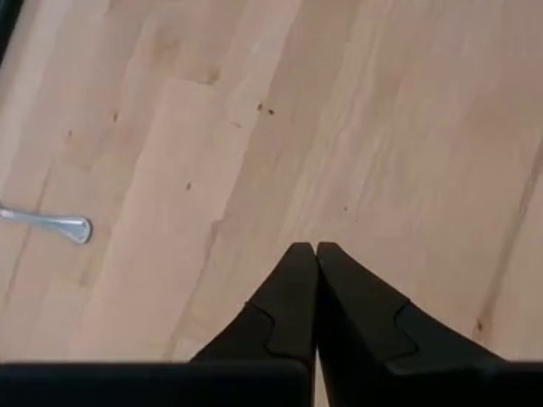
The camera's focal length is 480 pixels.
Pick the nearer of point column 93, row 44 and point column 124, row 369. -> Closer: point column 124, row 369
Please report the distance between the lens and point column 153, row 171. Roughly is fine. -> About 394 mm.
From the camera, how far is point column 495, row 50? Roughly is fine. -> About 306 mm from the camera.
